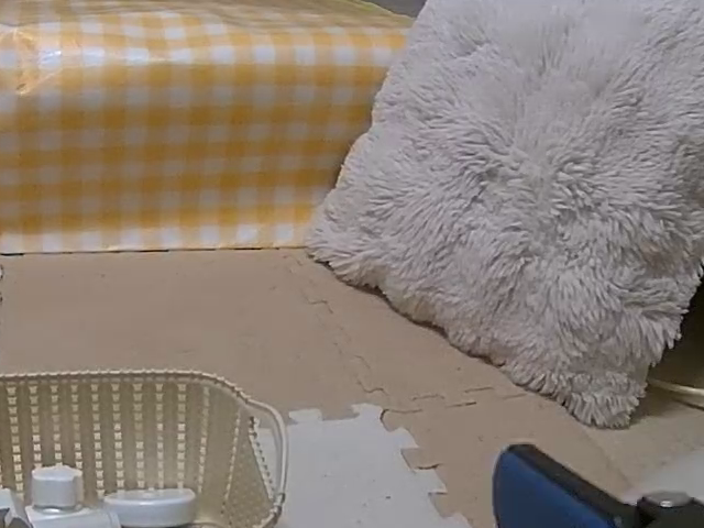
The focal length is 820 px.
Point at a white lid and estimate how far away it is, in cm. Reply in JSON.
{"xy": [136, 505], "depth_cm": 42.5}
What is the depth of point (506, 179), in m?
0.620
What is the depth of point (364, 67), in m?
0.767
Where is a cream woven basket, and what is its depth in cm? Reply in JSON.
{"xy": [136, 430], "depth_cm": 46.5}
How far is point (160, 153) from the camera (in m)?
0.769
